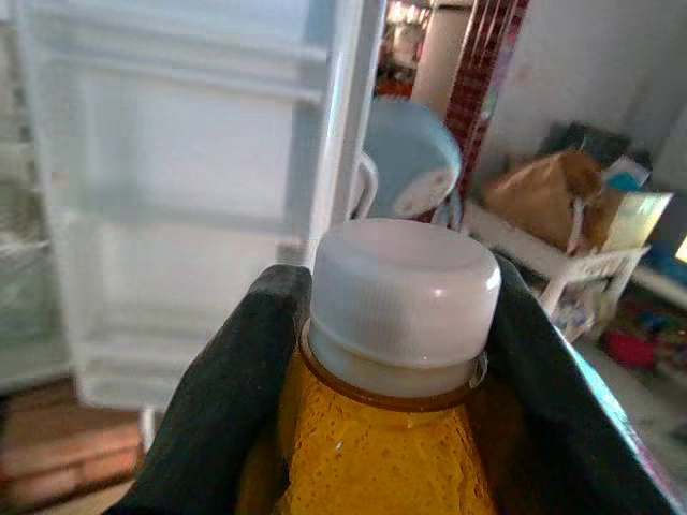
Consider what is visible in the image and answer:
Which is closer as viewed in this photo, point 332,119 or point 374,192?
point 332,119

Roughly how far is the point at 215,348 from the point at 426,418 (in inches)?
1.31

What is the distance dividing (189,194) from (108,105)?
147 millimetres

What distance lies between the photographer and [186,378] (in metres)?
0.063

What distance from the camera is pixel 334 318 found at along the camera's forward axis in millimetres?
64

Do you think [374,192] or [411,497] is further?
[374,192]

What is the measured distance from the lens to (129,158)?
0.593 metres

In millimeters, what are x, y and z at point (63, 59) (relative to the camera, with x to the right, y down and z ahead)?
(-314, -218, 491)

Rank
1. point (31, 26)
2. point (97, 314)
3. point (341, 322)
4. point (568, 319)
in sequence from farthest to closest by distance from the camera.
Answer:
point (568, 319) → point (97, 314) → point (31, 26) → point (341, 322)

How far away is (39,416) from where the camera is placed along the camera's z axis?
78.8cm

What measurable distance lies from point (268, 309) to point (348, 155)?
48.2cm

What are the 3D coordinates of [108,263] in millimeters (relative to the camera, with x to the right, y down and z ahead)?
(-361, 15, 672)

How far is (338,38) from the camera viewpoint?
0.476m

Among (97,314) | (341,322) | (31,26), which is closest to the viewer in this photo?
(341,322)

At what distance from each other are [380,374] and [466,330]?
0.045 ft

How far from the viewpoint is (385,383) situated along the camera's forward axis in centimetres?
6.3

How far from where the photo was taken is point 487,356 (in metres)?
0.070

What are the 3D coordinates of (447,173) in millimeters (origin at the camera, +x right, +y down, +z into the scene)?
(200, -155, 846)

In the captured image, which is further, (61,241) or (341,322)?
(61,241)

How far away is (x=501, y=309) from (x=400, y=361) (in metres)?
0.022

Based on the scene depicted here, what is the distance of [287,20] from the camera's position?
1.685 ft

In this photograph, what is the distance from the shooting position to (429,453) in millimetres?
64
